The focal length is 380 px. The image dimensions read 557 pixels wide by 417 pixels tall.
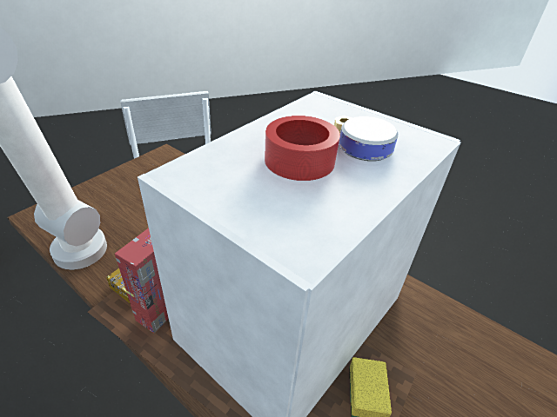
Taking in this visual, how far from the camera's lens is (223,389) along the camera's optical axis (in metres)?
0.709

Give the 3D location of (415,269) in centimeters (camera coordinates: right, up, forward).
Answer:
(76.3, -34.3, 218.2)

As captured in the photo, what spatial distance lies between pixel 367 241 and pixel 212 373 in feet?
1.416

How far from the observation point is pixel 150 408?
1505 mm

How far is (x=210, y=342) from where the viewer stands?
0.641 meters

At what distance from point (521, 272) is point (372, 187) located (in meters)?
2.118

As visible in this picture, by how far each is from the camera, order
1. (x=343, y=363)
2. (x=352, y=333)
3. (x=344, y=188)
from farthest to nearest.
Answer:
(x=343, y=363) > (x=352, y=333) > (x=344, y=188)

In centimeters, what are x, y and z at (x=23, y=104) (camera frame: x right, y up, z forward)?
(-46.8, 19.2, 67.3)

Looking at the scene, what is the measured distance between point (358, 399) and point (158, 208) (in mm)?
477

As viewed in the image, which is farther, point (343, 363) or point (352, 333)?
point (343, 363)

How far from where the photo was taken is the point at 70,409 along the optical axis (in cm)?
147.8

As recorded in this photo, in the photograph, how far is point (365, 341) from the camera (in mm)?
808

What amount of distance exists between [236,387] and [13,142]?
0.606 meters

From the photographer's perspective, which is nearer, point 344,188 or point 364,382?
point 344,188

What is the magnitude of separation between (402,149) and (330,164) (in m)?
0.147

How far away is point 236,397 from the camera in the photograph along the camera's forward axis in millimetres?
685

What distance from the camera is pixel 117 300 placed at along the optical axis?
0.846 m

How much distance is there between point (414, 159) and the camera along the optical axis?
1.947 feet

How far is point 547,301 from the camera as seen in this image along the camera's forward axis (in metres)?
2.063

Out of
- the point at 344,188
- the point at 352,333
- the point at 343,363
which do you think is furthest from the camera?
the point at 343,363

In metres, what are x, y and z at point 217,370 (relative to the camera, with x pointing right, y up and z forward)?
(-0.112, -0.295, 0.686)

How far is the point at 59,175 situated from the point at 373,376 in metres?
0.748
